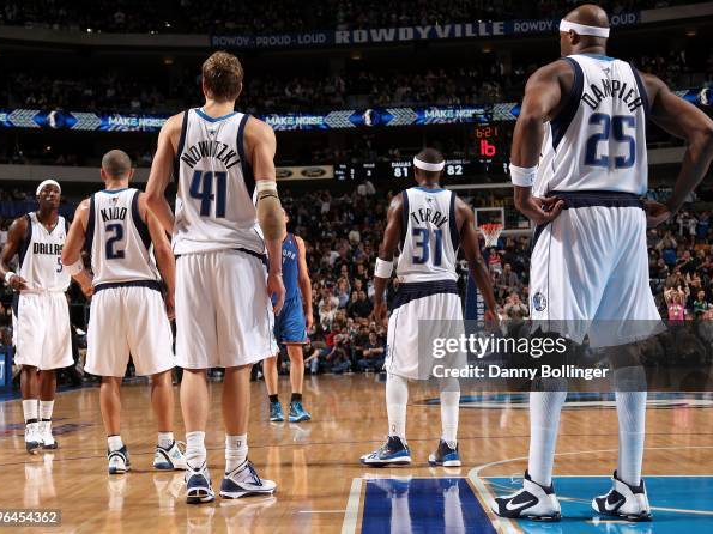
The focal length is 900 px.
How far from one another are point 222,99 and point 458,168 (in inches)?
752

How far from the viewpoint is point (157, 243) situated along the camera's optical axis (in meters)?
6.05

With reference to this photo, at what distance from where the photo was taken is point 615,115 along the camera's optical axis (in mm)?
4166

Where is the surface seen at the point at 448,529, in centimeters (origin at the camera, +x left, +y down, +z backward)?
(-40, 114, -391)

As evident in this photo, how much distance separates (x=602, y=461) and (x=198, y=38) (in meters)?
30.6

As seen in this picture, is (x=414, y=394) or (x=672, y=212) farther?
(x=414, y=394)

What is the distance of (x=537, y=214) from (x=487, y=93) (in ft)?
93.5

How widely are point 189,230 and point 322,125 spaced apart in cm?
2852

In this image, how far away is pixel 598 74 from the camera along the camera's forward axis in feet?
13.5

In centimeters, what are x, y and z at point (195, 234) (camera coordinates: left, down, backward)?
(86, -18, -484)

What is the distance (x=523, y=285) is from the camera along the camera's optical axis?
20.8 meters

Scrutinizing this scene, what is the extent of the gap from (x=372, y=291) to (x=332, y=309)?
2.00m

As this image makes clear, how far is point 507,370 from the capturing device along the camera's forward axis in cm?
1219

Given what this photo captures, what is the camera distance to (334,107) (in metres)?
33.7

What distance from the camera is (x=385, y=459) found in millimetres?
6083

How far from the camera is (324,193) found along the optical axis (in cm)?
3196

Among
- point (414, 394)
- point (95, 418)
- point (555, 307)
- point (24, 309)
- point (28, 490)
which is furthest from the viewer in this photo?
point (414, 394)

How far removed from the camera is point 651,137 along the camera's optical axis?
31.6 meters

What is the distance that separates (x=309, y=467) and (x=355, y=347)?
13.0 m

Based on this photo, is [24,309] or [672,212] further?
[24,309]

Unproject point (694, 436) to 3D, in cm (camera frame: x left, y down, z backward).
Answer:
(-275, 138, -737)

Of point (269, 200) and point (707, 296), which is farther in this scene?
point (707, 296)

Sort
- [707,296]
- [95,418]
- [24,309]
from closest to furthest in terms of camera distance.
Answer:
[24,309]
[95,418]
[707,296]
